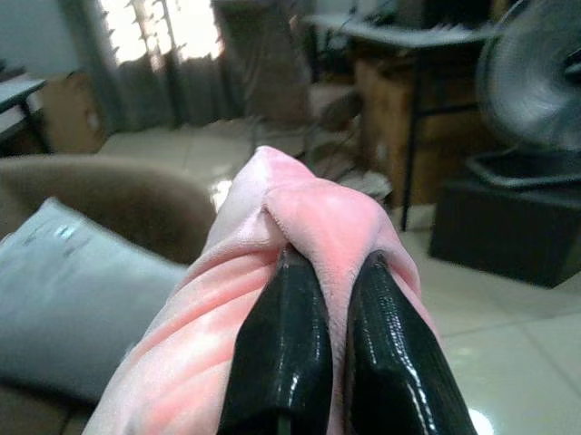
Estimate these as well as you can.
Q1. Camera distance of point (x=336, y=297) (m)? Tell me briefly.
A1. It's about 0.069 m away.

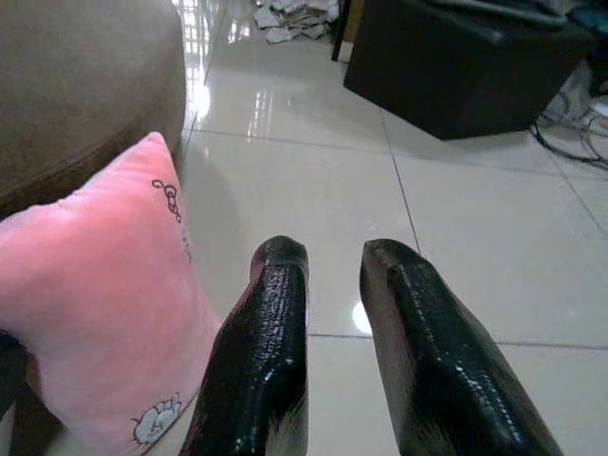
Q2. Camera distance of point (x=97, y=165) (m)? Tell me briefly.
A2. It's about 0.435 m away.

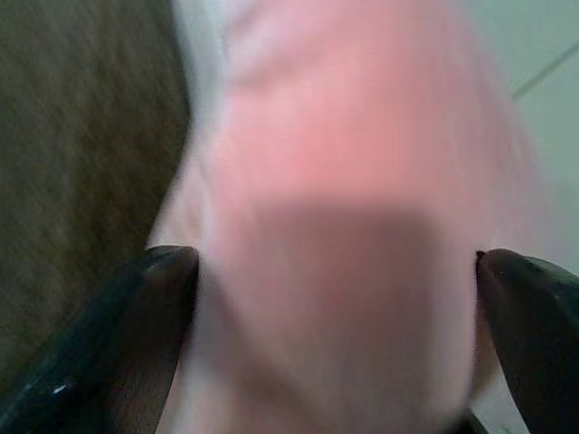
Q3. Camera distance of point (x=364, y=210) (m)? Tell me briefly.
A3. It's about 0.091 m away.

